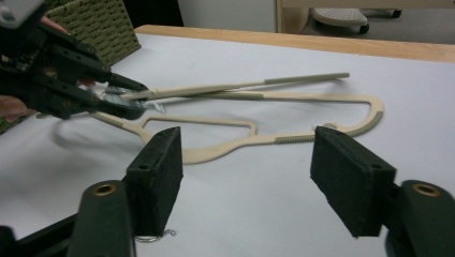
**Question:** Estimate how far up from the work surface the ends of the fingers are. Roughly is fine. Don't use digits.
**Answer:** Eleven centimetres

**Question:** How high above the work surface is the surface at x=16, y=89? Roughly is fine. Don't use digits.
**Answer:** Eleven centimetres

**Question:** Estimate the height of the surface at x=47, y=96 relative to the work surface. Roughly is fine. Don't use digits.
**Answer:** Ten centimetres

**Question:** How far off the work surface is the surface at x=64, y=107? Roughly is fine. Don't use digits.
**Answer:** Nine centimetres

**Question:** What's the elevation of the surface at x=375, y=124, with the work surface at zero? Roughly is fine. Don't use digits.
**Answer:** Zero centimetres

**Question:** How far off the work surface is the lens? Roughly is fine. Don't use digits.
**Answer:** Nineteen centimetres

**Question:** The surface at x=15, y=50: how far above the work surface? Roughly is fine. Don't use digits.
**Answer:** Fourteen centimetres

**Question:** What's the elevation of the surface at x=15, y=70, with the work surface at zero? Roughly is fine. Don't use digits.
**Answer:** Thirteen centimetres

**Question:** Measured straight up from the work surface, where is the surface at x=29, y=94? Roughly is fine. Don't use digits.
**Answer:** Eleven centimetres

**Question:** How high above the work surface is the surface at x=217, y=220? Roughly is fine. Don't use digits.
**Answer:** Zero centimetres

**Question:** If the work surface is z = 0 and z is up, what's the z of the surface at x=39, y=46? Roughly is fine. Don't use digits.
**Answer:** Thirteen centimetres

